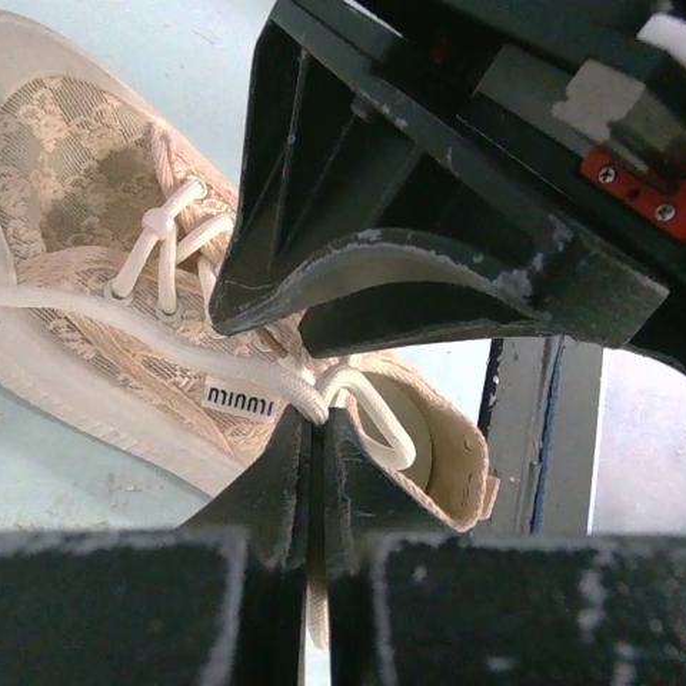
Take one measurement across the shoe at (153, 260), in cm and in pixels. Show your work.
Real size ≈ 9.8 cm
Edge pixels: (40, 408), (219, 176)
Apparent size = √((219 − 40)² + (408 − 176)²) = 293 px
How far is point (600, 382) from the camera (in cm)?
45.9
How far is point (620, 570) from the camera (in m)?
0.033
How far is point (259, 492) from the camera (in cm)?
9.1
